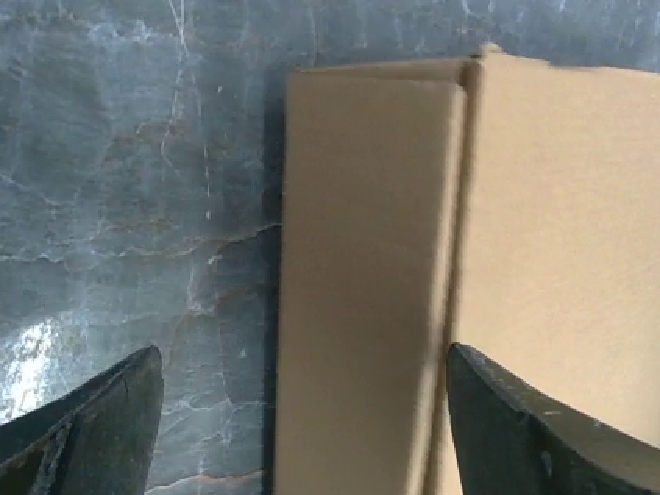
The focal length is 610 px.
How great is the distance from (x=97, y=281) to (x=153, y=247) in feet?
0.062

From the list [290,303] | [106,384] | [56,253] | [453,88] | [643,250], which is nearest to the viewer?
[106,384]

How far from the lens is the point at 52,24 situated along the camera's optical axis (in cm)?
14.9

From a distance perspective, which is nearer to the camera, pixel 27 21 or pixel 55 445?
pixel 55 445

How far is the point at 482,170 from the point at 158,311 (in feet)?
0.336

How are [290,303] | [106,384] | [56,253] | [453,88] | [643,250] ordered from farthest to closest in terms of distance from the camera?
[643,250], [290,303], [56,253], [453,88], [106,384]

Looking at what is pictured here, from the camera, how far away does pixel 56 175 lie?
156 mm

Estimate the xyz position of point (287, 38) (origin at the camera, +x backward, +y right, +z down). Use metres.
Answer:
(-0.195, -0.013, -0.065)

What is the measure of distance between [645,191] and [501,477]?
16.6cm

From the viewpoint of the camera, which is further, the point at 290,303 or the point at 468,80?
the point at 290,303

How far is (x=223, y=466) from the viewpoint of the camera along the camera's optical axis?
21.3cm

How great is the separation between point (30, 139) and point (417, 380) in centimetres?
11.5

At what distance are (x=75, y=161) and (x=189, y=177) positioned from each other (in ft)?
0.111

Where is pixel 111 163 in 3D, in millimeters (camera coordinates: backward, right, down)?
(-165, -59, -23)

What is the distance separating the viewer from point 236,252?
198 mm

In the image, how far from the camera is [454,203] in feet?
0.479

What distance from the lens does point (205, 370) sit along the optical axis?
20.0 cm

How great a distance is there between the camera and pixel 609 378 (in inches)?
9.77

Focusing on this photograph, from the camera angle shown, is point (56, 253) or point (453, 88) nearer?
point (453, 88)

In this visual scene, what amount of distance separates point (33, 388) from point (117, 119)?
0.252 feet

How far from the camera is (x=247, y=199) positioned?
0.646 feet

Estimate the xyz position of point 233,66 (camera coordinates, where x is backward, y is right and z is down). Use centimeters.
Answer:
(-18.4, -2.9, -5.4)

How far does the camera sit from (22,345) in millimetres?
159
